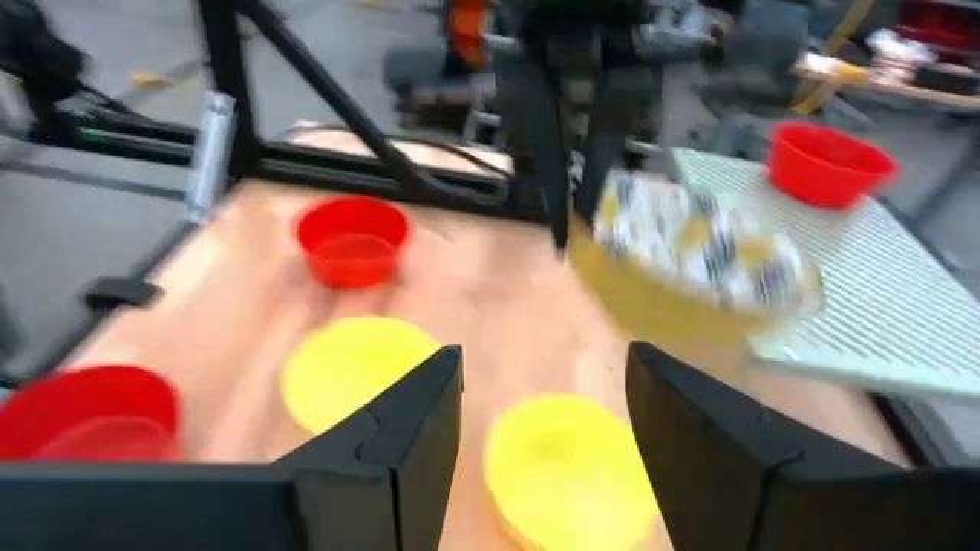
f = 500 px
1. From the tips of the fingers, how far forward along the approach axis is the yellow bowl at (362, 352)? Round it.
11 inches
2. Which way, and how far, should the hand shift sideways to be centered on the yellow bowl at (362, 352)? Round it.
5 inches left
